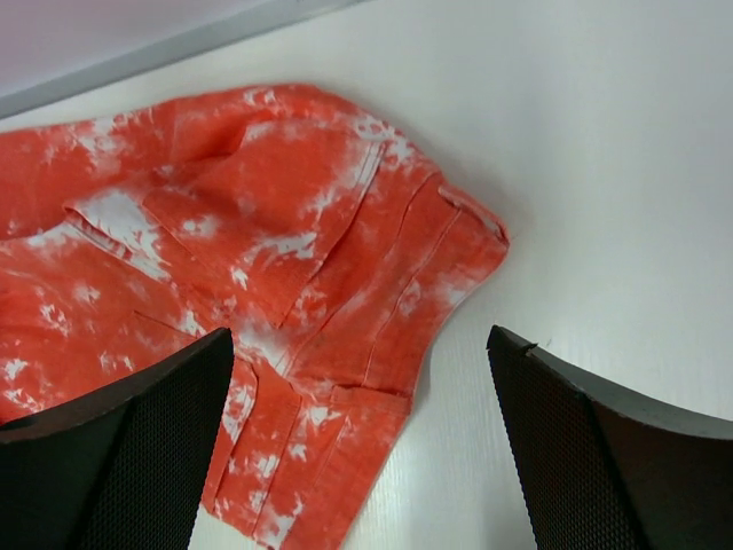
Question: camera-to-point (603,334) minus camera-to-point (548,445)? Answer in m. Use a full sentence.
Answer: Depth-wise, point (603,334) exceeds point (548,445) by 0.187 metres.

Question: camera to point (572,235) distance pls
Answer in m. Use a full sentence.
Answer: Along the camera's viewing axis, point (572,235) is 0.294 metres out.

Question: checking depth order, point (677,94) or point (203,384) nearer the camera? Use a full sentence.
Answer: In the comparison between point (677,94) and point (203,384), the closer to the camera is point (203,384).

Question: Judging from the image, how far is point (677,94) from point (168,123)? Answer in m. Use a full sentence.
Answer: The distance from point (677,94) to point (168,123) is 0.392 metres.

